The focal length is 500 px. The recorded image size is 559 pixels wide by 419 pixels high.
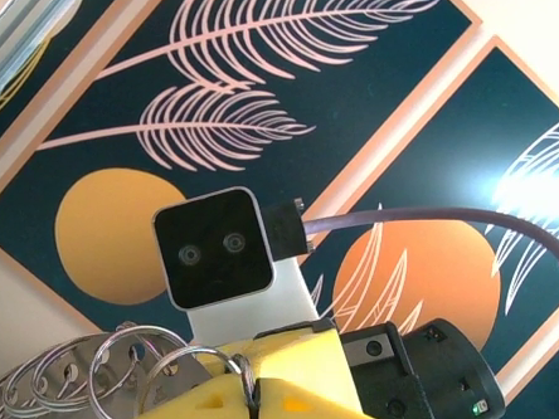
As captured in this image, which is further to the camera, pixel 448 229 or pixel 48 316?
pixel 448 229

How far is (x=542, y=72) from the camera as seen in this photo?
66.5 centimetres

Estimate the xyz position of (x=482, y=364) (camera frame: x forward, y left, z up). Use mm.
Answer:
(240, -96, -73)

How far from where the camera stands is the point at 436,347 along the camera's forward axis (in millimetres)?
248

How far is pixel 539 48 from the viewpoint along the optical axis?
0.662 meters

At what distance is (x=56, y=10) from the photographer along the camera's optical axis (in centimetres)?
58.3

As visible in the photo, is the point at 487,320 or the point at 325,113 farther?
the point at 487,320

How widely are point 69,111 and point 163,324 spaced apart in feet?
0.970

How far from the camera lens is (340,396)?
0.118 m

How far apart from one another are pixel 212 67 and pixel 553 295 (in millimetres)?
545

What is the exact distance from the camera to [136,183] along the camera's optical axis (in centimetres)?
62.2

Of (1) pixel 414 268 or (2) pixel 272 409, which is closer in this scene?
(2) pixel 272 409

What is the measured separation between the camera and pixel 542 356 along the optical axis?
2.301 feet

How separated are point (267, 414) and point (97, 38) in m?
0.620

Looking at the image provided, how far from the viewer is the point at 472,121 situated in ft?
2.170

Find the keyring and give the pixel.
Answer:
(101, 374)

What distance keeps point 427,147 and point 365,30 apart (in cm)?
16.8

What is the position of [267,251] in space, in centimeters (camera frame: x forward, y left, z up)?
(19.6, 0.5, -1.6)
